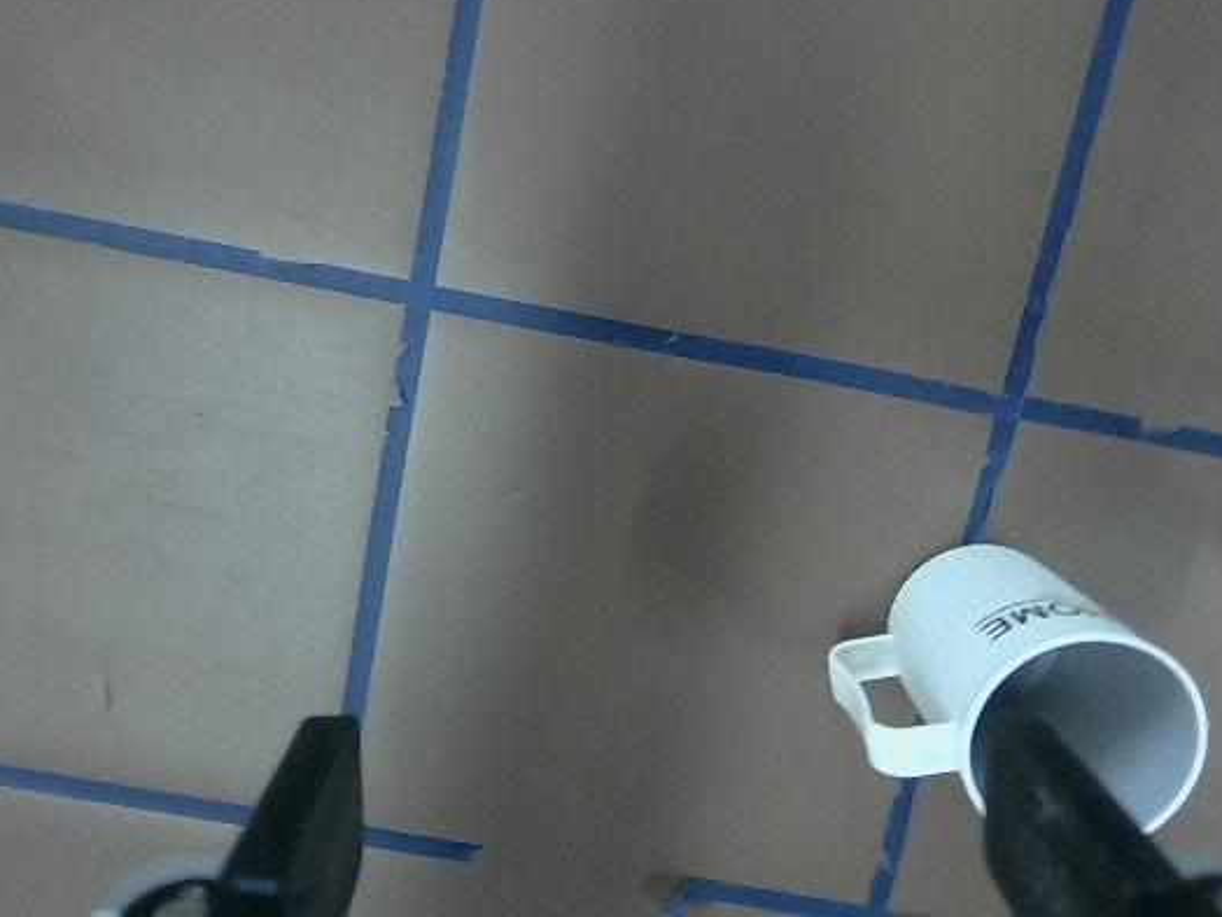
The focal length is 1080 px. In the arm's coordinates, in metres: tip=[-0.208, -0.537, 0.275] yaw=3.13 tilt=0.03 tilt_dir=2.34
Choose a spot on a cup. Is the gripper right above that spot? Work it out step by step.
Cup: at (987, 626)
Spot straight below the gripper: (604, 413)
Gap right in the picture ≈ 0.131 m
Gap up in the picture ≈ -0.066 m
Picture right, in the arm's axes = (cos(yaw), sin(yaw)) = (cos(3.13), sin(3.13)) = (-1.000, 0.012)
Picture up, in the arm's axes = (-sin(yaw), cos(yaw)) = (-0.012, -1.000)
Move = gap right * picture right + gap up * picture up = 0.131 * (-1.000, 0.012) + (-0.066) * (-0.012, -1.000) = (-0.130, 0.068) m
New position = tip + move = (-0.208, -0.537) + (-0.130, 0.068) = (-0.338, -0.469) m
Distance to move = sqrt((-0.130)^2 + 0.068^2) = 0.147 m
Lined up (within 0.02 m)? 0.147 >= 0.02, so no
